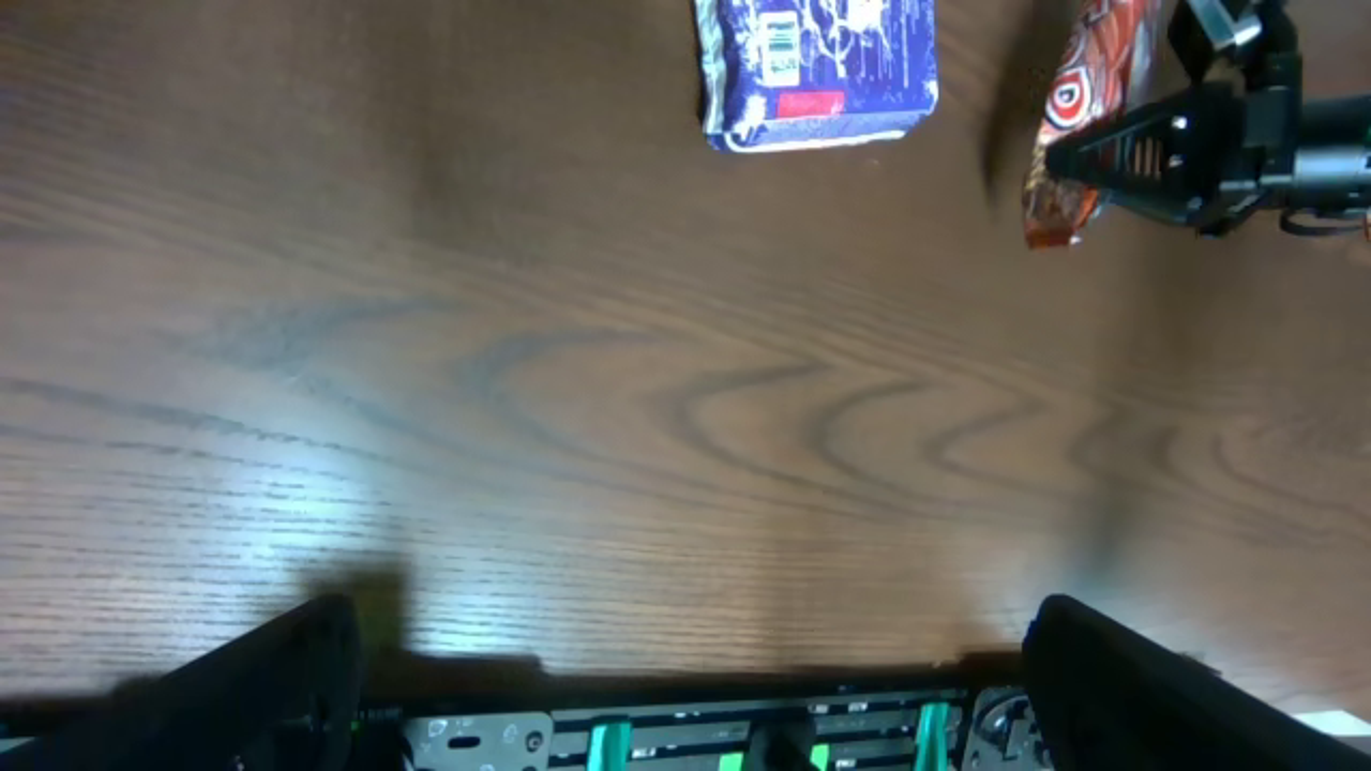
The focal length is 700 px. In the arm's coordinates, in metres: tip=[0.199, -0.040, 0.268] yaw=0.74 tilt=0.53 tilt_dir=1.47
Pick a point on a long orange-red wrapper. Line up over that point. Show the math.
Long orange-red wrapper: pixel (1106, 63)
Going straight down, the gripper lands at: (465, 394)
Offset right in the image ≈ 0.345 m
Offset up in the image ≈ 0.185 m
Image right, in the arm's axes = (cos(yaw), sin(yaw)) = (cos(0.74), sin(0.74)) = (0.738, 0.674)
Image up, in the arm's axes = (-sin(yaw), cos(yaw)) = (-0.674, 0.738)
Move = offset right × image right + offset up × image up = 0.345 × (0.738, 0.674) + 0.185 × (-0.674, 0.738) = (0.130, 0.369) m
New position = tip + move = (0.199, -0.040) + (0.130, 0.369) = (0.329, 0.329) m
Distance to move = √(0.130² + 0.369²) = 0.391 m
Lined up before moving (within 0.02 m)? 0.391 ≥ 0.02, so no
